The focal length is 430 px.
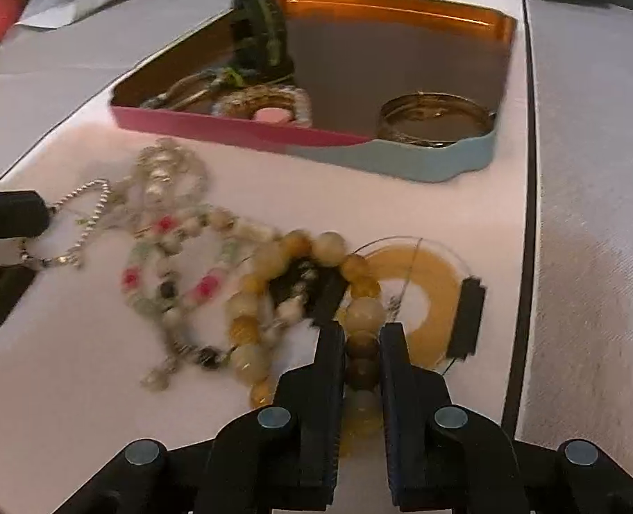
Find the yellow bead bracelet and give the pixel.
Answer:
[288,300]

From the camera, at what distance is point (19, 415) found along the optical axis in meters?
0.125

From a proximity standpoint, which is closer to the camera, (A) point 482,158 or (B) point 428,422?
(B) point 428,422

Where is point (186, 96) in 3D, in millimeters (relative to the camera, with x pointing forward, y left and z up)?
(263, 89, 105)

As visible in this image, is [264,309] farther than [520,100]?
No

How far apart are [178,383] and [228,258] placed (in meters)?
0.053

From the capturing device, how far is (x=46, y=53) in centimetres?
43.6

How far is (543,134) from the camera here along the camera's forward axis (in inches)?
7.95

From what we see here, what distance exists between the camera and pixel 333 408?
0.080 metres

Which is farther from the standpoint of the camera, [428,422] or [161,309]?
[161,309]

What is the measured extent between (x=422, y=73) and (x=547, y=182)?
5.06 inches

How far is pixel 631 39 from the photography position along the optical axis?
0.309 m

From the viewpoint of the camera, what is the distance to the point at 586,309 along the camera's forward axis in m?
0.131

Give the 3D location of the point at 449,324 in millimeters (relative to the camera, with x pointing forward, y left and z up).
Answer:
(136, -44, -23)

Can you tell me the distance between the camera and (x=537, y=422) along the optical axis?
0.356 ft

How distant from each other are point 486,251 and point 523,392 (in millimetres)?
59

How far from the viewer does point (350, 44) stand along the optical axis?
0.305 meters

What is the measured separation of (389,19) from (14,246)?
1.153ft
